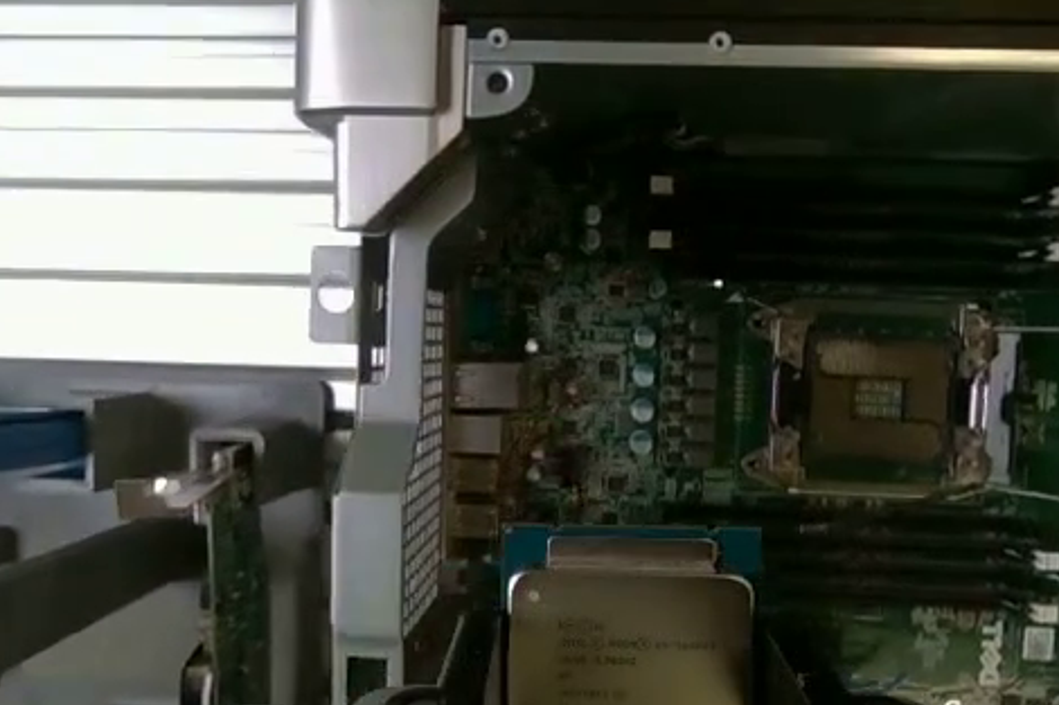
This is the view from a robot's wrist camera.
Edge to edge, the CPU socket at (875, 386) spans 8 cm.
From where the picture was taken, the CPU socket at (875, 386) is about 35 cm away.
